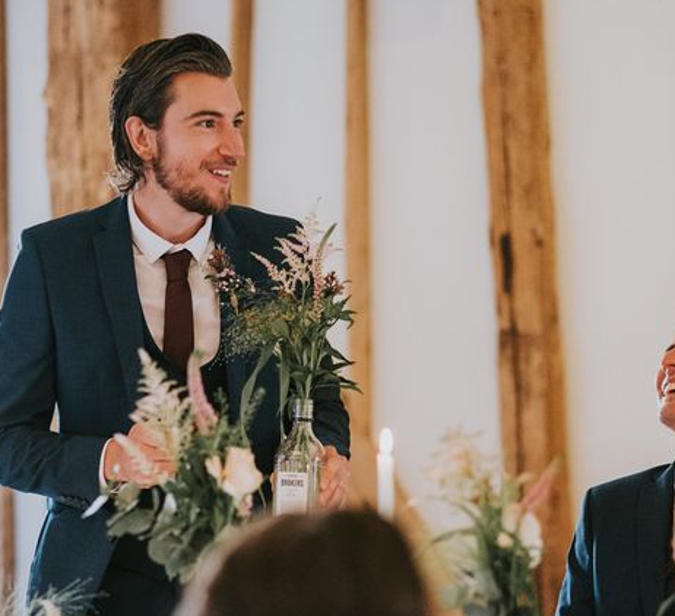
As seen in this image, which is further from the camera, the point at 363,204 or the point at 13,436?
the point at 363,204

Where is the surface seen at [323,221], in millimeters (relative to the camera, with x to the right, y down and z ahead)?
(-47, -289, 5305)

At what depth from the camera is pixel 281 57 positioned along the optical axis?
5.30 metres

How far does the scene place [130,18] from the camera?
5.31 metres

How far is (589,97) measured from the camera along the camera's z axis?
4.84 m

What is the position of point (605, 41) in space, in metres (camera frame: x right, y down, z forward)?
(0.82, -0.81, 4.82)

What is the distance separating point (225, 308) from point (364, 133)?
2319 mm

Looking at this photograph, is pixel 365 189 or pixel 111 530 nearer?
pixel 111 530

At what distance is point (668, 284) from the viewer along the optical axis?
4.76 metres

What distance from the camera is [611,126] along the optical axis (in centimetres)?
481

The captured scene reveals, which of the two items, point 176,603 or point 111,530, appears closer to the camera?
point 111,530

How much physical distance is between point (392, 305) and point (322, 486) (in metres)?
2.74

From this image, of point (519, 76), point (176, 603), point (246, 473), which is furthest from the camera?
point (519, 76)

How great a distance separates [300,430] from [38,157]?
11.4 feet

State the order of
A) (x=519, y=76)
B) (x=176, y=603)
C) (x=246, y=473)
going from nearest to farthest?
(x=246, y=473)
(x=176, y=603)
(x=519, y=76)

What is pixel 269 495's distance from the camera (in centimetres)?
270

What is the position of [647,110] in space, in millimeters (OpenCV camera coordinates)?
(938, -595, 4767)

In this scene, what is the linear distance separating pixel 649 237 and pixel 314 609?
3878 mm

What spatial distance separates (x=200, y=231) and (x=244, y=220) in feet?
0.34

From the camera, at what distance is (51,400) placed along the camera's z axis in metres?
2.99

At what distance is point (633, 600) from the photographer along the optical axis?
2658 millimetres

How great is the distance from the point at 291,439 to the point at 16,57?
3654 mm

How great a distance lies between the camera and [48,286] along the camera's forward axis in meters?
2.96
